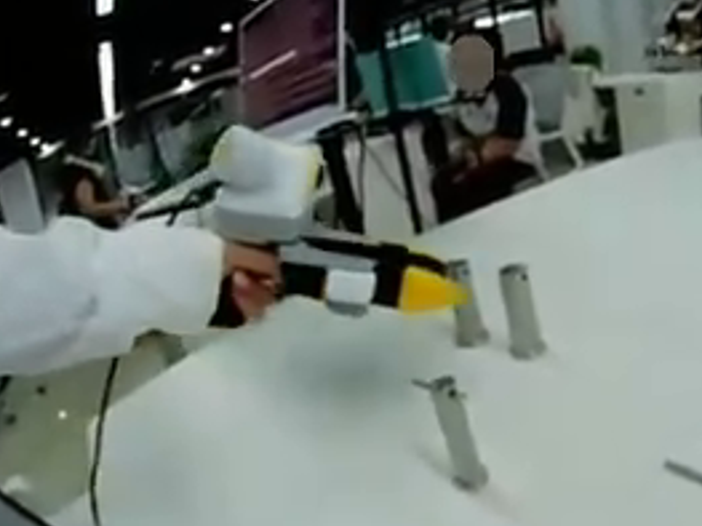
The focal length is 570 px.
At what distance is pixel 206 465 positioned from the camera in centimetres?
39.5

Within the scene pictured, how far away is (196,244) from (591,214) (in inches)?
18.93

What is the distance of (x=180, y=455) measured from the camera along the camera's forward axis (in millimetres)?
424

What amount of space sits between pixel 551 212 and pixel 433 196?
1760 mm

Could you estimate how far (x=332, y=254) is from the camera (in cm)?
39.7

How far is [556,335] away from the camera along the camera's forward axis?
39.7 centimetres

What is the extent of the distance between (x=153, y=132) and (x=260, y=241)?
545.5cm

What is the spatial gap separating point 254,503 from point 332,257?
0.167 meters

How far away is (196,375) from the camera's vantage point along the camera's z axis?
568mm

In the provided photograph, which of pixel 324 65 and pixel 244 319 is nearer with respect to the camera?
pixel 244 319

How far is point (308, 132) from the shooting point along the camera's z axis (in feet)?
2.458

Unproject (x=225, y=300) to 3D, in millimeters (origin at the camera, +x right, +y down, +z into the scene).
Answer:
(-88, 22, 391)

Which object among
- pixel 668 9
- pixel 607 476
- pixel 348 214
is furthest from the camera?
pixel 668 9

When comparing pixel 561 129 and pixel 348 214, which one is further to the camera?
pixel 561 129

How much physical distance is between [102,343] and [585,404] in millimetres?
312

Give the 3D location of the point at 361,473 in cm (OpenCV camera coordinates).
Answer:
(0.2, 12.1, 32.1)

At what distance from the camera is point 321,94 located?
79.0cm

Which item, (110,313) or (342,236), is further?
(342,236)

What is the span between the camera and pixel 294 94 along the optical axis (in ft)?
2.806

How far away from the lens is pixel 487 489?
0.884ft

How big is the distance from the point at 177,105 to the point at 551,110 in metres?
3.901

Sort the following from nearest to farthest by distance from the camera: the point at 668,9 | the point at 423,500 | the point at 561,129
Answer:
the point at 423,500 < the point at 561,129 < the point at 668,9

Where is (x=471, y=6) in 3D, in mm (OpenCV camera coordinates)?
(981, -2653, 5383)
